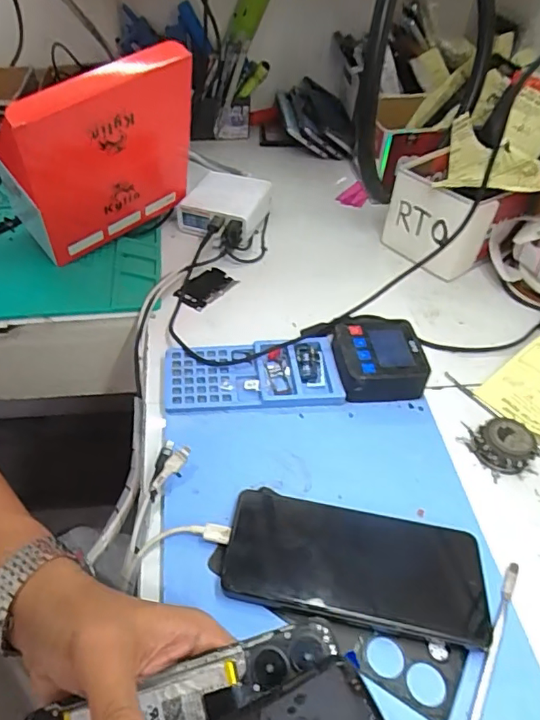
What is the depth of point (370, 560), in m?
0.338
